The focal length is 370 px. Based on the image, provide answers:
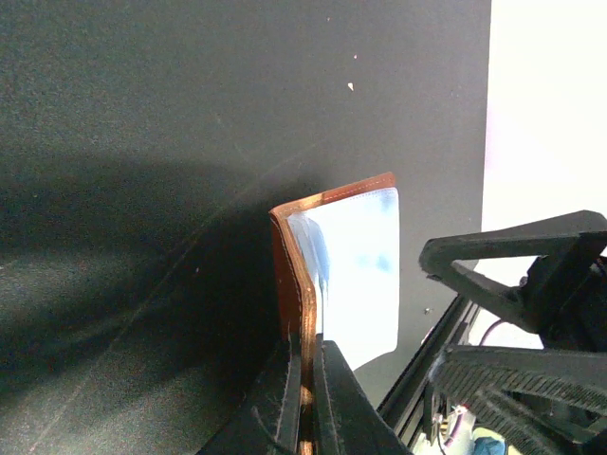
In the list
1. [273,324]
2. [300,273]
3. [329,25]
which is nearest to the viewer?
[300,273]

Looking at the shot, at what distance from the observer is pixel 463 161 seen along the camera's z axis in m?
0.474

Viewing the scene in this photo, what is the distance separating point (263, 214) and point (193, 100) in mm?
51

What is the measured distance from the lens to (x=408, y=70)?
0.925 ft

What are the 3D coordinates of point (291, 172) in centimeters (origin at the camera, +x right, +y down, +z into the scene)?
(-0.6, -2.5, 16.5)

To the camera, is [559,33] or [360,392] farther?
[559,33]

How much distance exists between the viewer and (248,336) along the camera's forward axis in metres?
0.148

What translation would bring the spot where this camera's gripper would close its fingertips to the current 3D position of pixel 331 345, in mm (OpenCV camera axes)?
(6, -7, -10)

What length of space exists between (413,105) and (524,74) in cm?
46.2

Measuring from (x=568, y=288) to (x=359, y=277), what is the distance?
0.096 meters

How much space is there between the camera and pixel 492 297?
0.180 m

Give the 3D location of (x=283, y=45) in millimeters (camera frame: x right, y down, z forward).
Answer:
(-9, -77, 154)

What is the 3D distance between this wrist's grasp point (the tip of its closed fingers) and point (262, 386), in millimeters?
31

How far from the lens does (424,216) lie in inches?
13.52

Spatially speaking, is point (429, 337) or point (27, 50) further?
point (429, 337)

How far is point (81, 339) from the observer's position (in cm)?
9.4

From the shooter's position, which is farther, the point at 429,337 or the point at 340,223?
the point at 429,337

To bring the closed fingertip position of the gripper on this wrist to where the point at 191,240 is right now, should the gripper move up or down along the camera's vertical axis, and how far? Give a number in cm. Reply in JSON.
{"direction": "up", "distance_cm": 3.0}

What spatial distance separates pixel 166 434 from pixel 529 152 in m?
0.708

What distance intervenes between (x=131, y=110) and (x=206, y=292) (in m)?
0.062

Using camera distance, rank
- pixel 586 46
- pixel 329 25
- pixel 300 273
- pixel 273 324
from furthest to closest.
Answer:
pixel 586 46 > pixel 329 25 > pixel 273 324 > pixel 300 273

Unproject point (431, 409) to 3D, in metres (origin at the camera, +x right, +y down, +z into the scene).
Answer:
(0.133, 0.189, 0.388)

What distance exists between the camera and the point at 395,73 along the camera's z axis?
10.24 inches

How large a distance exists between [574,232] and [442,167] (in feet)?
0.771

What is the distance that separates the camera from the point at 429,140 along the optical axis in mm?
338

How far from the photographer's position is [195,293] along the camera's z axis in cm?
12.4

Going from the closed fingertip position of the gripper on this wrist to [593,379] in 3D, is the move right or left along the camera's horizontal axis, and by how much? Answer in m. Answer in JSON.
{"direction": "right", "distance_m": 0.083}
